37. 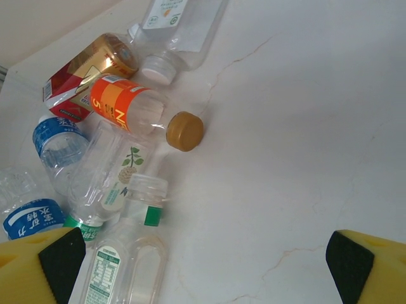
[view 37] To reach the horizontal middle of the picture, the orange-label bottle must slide right.
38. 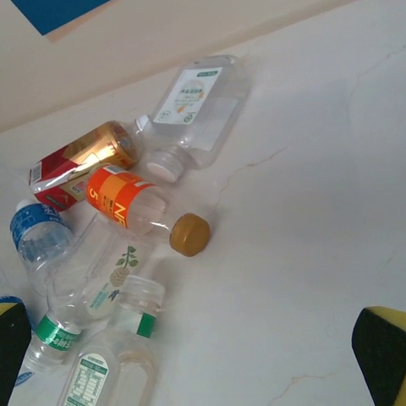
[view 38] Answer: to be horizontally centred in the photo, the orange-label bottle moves right.
